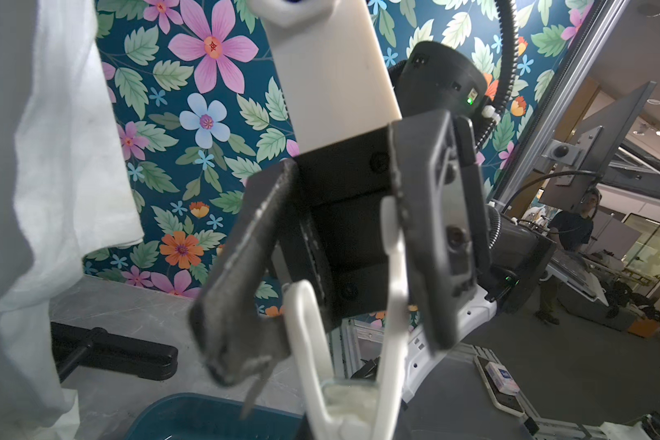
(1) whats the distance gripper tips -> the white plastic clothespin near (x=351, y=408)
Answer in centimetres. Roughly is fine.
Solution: 3 centimetres
